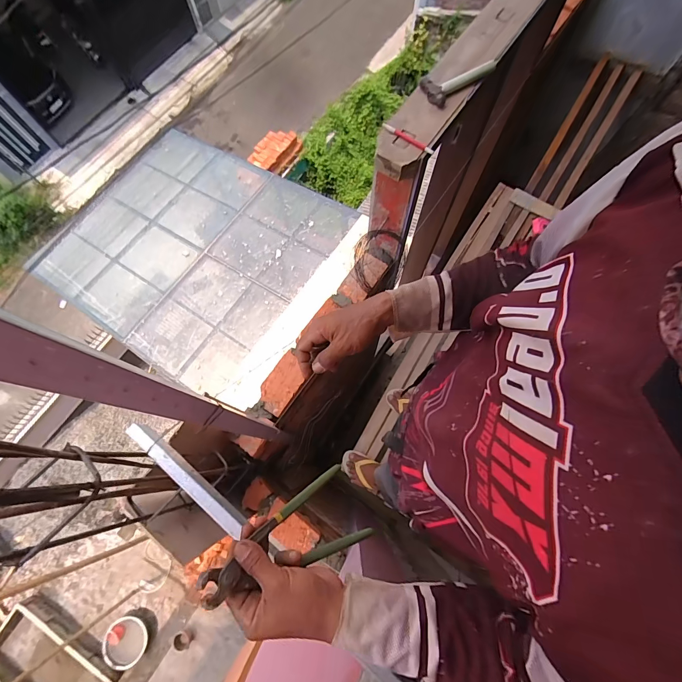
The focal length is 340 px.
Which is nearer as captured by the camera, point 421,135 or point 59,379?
point 59,379

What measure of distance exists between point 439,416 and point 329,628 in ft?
0.738

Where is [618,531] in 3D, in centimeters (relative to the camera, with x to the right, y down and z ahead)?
(13.2, 9.1, 16.3)

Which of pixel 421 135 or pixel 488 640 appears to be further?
pixel 421 135

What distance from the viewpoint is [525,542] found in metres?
0.209

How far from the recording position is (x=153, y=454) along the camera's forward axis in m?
0.489

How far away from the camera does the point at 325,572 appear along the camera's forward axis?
1.226 feet

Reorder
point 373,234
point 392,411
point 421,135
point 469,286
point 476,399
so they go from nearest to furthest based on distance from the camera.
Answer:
1. point 476,399
2. point 469,286
3. point 421,135
4. point 373,234
5. point 392,411

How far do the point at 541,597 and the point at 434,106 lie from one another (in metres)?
1.052

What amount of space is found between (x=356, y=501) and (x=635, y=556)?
2.643 metres

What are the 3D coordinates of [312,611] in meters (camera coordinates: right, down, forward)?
(-0.027, 0.253, 0.321)

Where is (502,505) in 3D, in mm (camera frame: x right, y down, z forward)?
(108, 110, 230)

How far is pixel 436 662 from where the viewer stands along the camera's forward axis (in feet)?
1.034

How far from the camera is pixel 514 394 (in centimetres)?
23.7

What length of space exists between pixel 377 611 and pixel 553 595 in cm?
21.5

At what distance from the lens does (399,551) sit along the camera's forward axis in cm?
151.9

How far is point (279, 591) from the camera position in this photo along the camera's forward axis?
32.4 centimetres

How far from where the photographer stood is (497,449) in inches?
9.44

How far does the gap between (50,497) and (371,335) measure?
402 millimetres

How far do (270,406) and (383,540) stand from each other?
922 mm

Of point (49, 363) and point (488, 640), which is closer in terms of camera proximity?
point (49, 363)

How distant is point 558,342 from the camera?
0.696 ft

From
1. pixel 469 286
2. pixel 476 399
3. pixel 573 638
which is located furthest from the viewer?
pixel 469 286
